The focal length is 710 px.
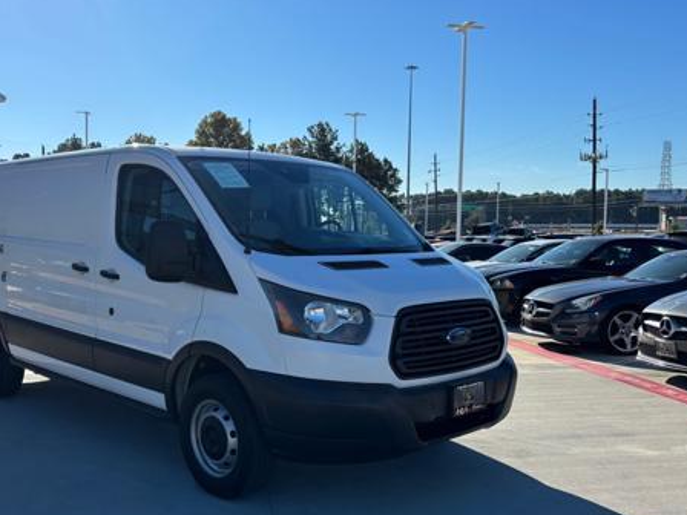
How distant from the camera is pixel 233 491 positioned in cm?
413

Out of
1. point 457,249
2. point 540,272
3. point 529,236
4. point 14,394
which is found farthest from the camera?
point 529,236

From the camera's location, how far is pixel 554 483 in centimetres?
469

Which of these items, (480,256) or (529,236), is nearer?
(480,256)

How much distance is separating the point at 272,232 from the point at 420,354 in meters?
1.17

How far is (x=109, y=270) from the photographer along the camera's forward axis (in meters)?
4.93

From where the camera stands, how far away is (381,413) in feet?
12.4

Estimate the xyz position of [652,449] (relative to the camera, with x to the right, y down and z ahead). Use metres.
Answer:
(2.37, 1.48, 5.46)

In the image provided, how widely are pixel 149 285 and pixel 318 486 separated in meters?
1.71

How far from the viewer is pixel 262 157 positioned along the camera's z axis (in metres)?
5.14

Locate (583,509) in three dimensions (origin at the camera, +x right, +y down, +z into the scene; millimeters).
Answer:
(1440, 1516, 4249)

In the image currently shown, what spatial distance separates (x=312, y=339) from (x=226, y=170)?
4.86 feet

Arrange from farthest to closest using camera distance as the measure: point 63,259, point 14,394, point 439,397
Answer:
point 14,394 → point 63,259 → point 439,397

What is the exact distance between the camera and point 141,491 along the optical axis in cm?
437

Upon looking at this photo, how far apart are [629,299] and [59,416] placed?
720 cm

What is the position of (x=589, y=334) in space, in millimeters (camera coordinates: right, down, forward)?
(3264, 1033, 9487)

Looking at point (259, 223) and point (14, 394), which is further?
point (14, 394)

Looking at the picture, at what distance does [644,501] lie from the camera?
4398mm

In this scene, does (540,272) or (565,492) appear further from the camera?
(540,272)

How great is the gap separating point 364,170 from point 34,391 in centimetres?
5121

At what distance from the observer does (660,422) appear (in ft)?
20.5

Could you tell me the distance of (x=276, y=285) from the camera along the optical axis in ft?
12.7

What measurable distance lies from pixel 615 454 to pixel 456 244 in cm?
1301
